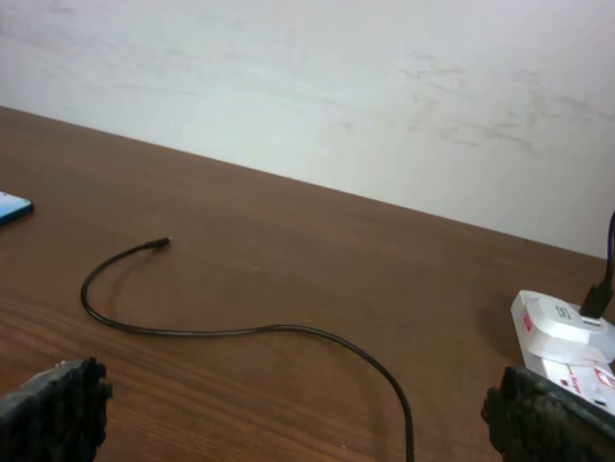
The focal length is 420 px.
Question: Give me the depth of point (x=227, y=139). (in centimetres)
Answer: 63.5 cm

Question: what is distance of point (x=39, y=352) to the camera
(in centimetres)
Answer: 29.0 cm

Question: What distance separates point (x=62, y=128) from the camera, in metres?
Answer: 0.657 m

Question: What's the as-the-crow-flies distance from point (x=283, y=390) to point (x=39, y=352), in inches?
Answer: 6.9 in

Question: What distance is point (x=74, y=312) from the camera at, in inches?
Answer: 12.9 in

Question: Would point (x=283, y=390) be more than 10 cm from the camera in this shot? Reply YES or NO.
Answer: YES

